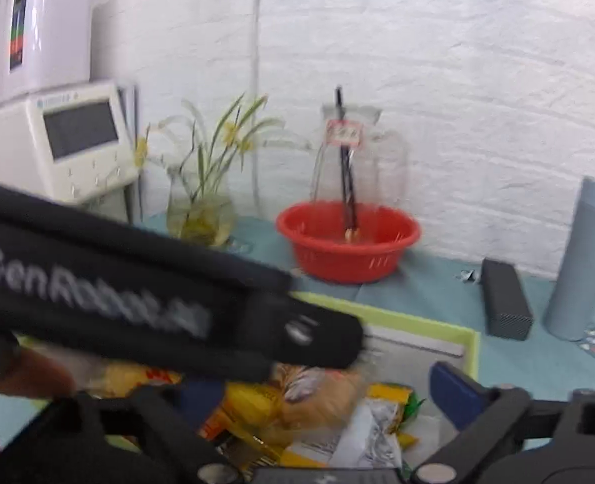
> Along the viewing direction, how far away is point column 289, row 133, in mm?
About 586 mm from the camera.
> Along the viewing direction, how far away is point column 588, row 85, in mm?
About 361 mm from the camera.
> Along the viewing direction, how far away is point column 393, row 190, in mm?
About 467 mm from the camera.
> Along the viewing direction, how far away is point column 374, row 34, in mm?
About 474 mm from the camera.
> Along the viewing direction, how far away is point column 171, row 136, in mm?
About 691 mm from the camera.
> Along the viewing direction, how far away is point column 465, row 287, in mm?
About 455 mm from the camera.
